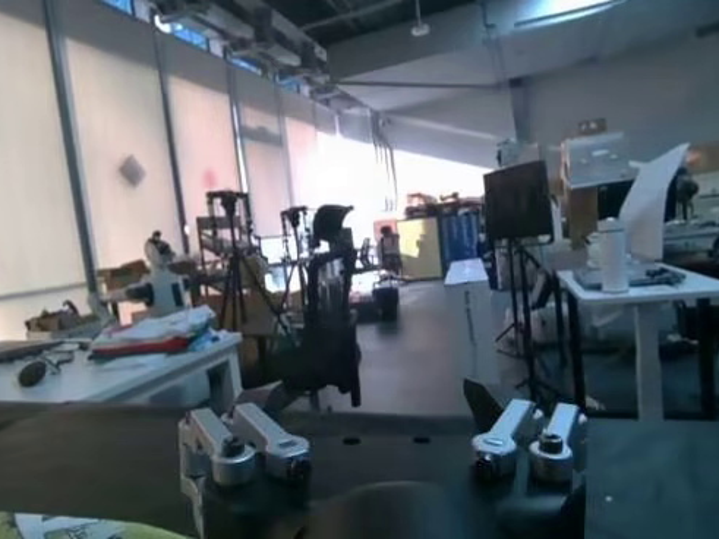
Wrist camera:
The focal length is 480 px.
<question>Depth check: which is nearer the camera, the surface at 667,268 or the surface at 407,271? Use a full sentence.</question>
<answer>The nearer to the camera, of the surface at 667,268 and the surface at 407,271, is the surface at 667,268.</answer>
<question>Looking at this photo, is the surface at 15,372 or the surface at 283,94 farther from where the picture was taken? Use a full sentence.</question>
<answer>Comparing the surface at 283,94 and the surface at 15,372, the more distant object is the surface at 283,94.</answer>
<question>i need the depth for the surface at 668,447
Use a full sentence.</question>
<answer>The surface at 668,447 lies at roughly 1.6 ft from the camera.</answer>
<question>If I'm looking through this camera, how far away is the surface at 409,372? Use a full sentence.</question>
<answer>Measured from the camera, the surface at 409,372 is 11.1 ft away.</answer>
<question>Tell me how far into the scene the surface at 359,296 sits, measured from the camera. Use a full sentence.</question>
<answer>From the lens, the surface at 359,296 is about 17.5 ft away.</answer>
